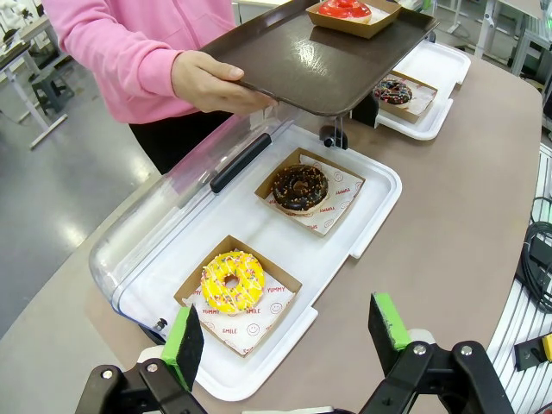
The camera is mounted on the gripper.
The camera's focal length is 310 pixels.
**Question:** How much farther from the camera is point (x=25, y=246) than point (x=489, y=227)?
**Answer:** roughly 115.0 cm

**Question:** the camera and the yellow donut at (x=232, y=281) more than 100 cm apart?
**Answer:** no

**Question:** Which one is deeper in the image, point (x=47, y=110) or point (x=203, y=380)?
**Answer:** point (x=47, y=110)

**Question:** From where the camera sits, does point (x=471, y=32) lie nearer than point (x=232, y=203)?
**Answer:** no

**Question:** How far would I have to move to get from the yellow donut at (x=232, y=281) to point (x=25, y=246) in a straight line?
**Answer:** roughly 200.8 cm

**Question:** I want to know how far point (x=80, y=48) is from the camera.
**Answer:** roughly 43.0 cm

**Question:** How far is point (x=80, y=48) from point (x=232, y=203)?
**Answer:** roughly 40.7 cm

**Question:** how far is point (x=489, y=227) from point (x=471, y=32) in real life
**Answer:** roughly 313.7 cm

